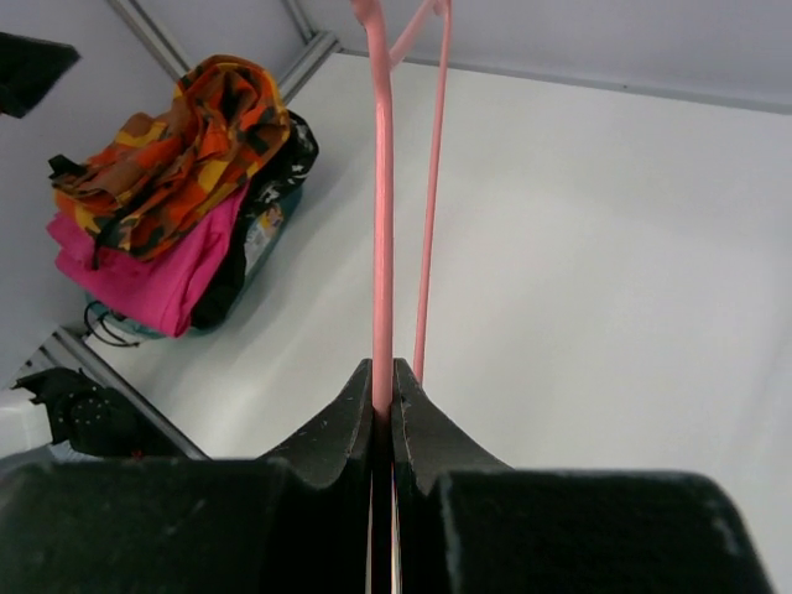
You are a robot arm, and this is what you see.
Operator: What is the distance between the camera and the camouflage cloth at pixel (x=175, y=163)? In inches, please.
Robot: 22.3 inches
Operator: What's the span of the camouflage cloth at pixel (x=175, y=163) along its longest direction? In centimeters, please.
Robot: 28.7 centimeters
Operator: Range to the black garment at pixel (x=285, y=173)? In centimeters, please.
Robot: 64.1 centimeters
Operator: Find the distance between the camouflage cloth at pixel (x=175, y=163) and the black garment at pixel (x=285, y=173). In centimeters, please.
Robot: 13.6 centimeters
